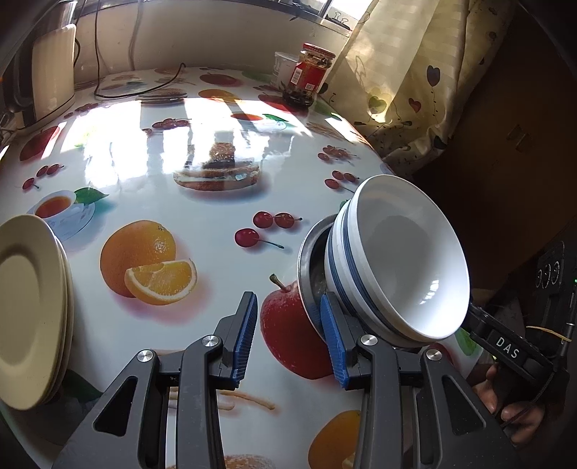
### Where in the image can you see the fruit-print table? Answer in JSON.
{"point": [202, 216]}

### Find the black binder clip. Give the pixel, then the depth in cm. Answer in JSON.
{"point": null, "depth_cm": null}

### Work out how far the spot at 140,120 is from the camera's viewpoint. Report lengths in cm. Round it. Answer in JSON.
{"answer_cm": 22}

